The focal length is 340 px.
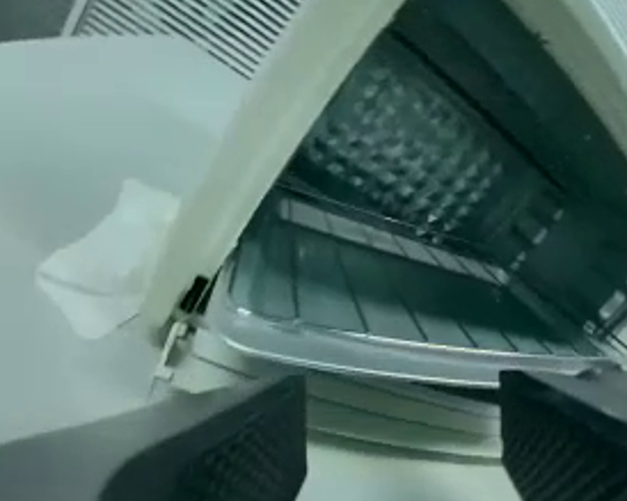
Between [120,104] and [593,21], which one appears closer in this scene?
[593,21]

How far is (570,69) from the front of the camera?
0.372 ft

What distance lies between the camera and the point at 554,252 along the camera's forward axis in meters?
0.321

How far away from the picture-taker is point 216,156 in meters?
0.132

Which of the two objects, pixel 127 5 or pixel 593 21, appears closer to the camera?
pixel 593 21

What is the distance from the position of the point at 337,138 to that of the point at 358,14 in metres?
0.268

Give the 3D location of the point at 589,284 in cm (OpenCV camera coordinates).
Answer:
(26.5, 4.3, 27.0)

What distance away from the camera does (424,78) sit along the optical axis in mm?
314

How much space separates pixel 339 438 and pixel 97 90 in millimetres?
412

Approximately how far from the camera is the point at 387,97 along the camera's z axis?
0.337 metres

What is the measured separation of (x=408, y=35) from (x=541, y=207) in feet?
0.857

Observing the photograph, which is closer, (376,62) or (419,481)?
(419,481)

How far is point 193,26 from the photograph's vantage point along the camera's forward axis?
76.5cm

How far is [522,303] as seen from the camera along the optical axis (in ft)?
1.055

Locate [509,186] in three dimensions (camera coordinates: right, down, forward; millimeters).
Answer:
(252, -80, 392)

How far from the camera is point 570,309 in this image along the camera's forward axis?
0.929 ft

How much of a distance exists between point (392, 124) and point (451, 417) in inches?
11.50
